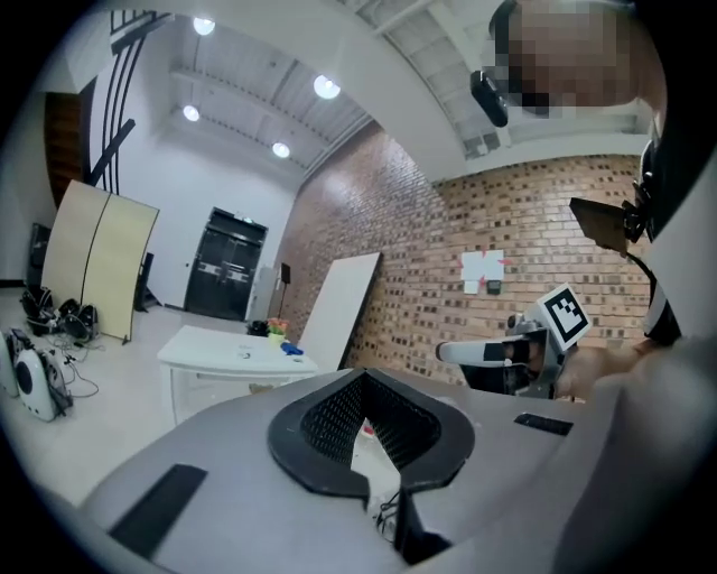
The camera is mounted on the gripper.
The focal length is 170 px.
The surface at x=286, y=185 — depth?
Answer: Close to 5586mm.
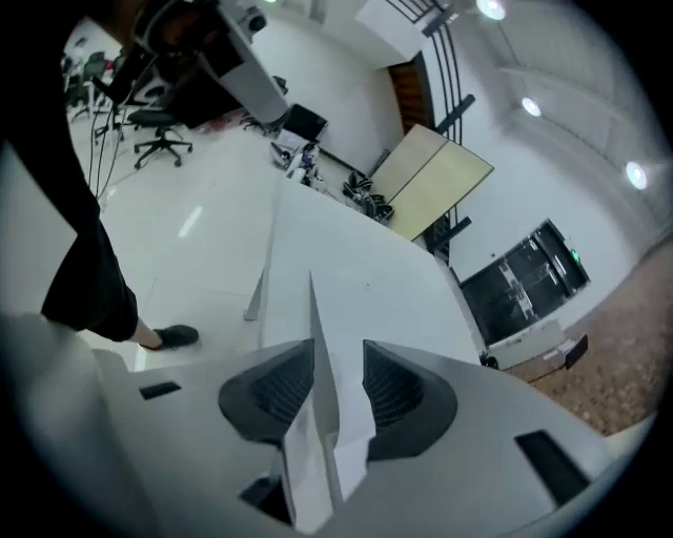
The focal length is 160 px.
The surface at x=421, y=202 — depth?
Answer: Close to 2148mm.
